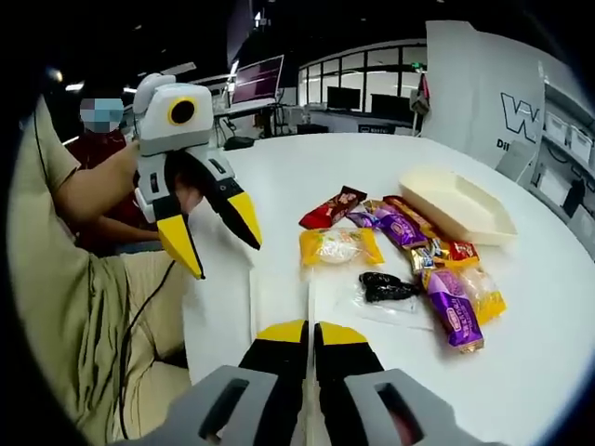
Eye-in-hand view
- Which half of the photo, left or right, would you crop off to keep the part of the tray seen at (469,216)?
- Left
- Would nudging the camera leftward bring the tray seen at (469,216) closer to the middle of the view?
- No
